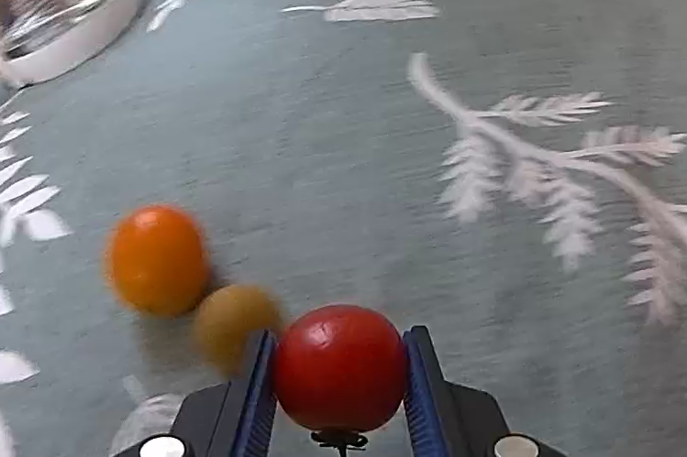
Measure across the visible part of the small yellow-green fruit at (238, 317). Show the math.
Physical size ≈ 2.8 cm
Opposite edges: (201, 355), (265, 291)
Size in pixels = √((265 - 201)² + (355 - 291)²) = 91 px
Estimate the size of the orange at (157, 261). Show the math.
Physical size ≈ 3.8 cm
Opposite edges: (157, 205), (157, 314)
Size in pixels = 314 - 205 = 109 px
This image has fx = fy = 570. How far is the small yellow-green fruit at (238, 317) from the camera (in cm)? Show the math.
Depth = focal length · physical size / size in pixels = 570 · 2.8 / 91 = 17.5 cm
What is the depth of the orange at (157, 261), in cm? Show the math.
Depth = focal length · physical size / size in pixels = 570 · 3.8 / 109 = 19.9 cm
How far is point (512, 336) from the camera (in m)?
0.153
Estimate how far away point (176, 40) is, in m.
0.383
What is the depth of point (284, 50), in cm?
31.5
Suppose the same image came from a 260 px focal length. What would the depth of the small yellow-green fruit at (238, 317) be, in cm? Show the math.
Depth = focal length · physical size / size in pixels = 260 · 2.8 / 91 = 8.0 cm
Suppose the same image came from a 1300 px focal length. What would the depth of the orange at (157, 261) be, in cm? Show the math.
Depth = focal length · physical size / size in pixels = 1300 · 3.8 / 109 = 45.3 cm
